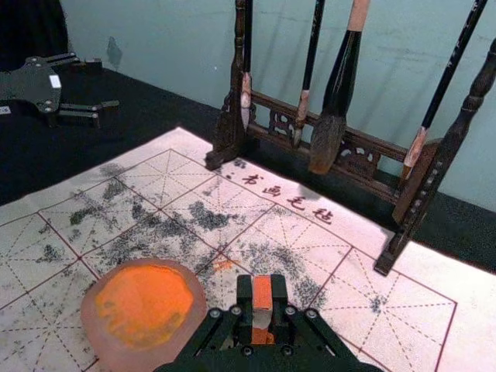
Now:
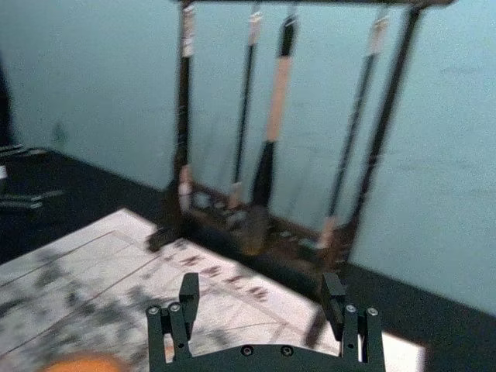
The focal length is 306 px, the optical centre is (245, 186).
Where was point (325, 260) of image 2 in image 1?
[410, 181]
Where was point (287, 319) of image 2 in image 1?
[357, 243]
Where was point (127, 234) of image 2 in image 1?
[185, 152]
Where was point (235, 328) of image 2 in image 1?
[300, 248]
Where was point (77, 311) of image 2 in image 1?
[144, 222]
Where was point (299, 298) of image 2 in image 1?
[370, 224]
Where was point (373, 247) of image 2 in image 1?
[460, 172]
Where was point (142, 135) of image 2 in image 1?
[195, 46]
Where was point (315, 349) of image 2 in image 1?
[388, 274]
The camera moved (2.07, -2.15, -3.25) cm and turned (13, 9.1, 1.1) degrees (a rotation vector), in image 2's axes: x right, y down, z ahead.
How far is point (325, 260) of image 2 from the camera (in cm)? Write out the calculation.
In image 1: (410, 181)
Lens distortion: small
Without the rotation = (410, 181) rotated by (-13, -9.1, -1.1) degrees = (355, 247)
Parallax in x = 355 - 325 = 30 px
Pixels from centre = 355 - 245 = 110 px
Depth = (focal length × move right - pixels from centre × move ahead) / parallax = (306 × 2.07 - 110 × (-3.25)) / 30 = (633.42 - (-357.5)) / 30 = 990.92 / 30 = 33.0 cm
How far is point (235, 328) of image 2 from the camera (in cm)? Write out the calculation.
In image 1: (300, 248)
Lens distortion: small
Without the rotation = (300, 248) rotated by (-13, -9.1, -1.1) degrees = (255, 323)
Parallax in x = 255 - 235 = 20 px
Pixels from centre = 255 - 245 = 10 px
Depth = (focal length × move right - pixels from centre × move ahead) / parallax = (306 × 2.07 - 10 × (-3.25)) / 20 = (633.42 - (-32.5)) / 20 = 665.92 / 20 = 33.3 cm
